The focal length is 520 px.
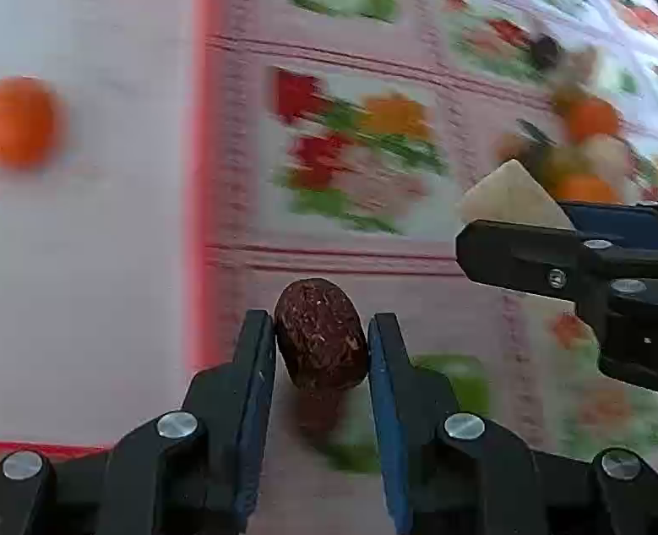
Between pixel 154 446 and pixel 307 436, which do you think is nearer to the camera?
pixel 154 446

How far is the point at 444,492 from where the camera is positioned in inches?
2.84

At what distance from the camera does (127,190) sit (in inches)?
7.57

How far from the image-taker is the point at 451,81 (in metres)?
0.29

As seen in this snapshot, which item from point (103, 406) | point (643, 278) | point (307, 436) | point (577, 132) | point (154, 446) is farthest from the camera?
point (577, 132)

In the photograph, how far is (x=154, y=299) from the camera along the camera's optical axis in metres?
0.18

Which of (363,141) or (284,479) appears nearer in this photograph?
(284,479)

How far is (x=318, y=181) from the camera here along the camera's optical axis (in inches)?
8.94

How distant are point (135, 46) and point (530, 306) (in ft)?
0.75

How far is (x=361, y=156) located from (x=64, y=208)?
5.33 inches

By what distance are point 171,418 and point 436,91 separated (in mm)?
252

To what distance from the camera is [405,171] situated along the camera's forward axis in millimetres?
246

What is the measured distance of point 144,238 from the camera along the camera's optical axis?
186 millimetres

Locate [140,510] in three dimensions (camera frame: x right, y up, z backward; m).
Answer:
(-0.025, -0.033, -0.062)

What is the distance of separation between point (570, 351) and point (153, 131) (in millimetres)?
216

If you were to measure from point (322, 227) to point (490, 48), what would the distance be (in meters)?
0.20

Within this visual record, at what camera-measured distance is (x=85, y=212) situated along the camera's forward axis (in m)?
0.18

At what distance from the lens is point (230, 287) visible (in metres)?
0.19

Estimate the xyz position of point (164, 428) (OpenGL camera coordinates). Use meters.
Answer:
(-0.026, -0.027, -0.079)

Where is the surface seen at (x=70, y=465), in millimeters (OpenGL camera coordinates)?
(-41, -34, -74)

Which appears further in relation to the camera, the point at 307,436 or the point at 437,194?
the point at 437,194

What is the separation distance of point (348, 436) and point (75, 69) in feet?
0.65

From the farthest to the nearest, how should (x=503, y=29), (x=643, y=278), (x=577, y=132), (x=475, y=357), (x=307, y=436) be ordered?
(x=503, y=29) > (x=577, y=132) > (x=475, y=357) > (x=307, y=436) > (x=643, y=278)
